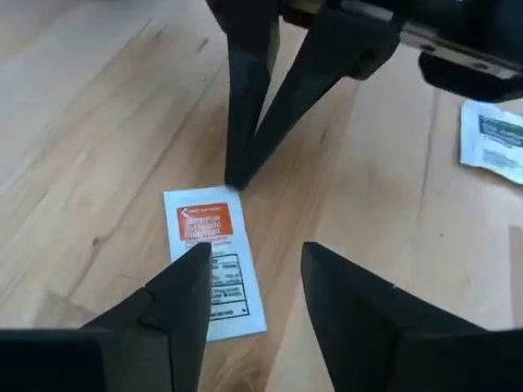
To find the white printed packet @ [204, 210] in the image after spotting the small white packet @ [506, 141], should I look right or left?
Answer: Left
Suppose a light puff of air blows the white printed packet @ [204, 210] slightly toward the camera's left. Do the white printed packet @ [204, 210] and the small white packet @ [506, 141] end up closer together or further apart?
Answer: Further apart
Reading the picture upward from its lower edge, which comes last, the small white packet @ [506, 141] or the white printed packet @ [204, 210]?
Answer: The small white packet
